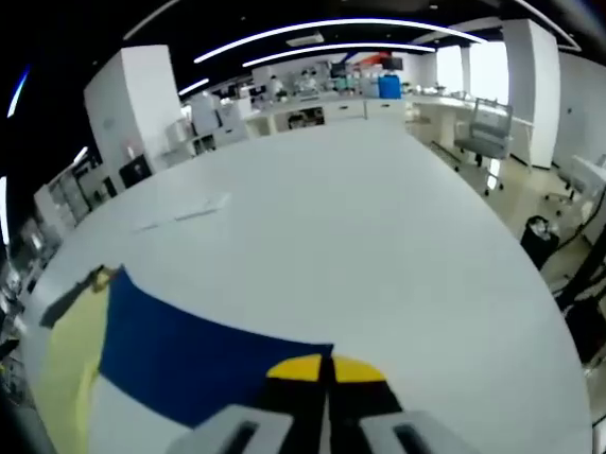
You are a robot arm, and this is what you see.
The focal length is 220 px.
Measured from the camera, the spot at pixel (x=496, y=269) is 17 cm away.
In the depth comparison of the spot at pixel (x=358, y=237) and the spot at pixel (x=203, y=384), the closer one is the spot at pixel (x=203, y=384).
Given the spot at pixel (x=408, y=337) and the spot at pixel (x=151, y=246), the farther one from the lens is the spot at pixel (x=151, y=246).
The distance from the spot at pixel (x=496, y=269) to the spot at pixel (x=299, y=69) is 709 cm.
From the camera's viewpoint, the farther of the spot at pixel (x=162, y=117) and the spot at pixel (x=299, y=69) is the spot at pixel (x=299, y=69).
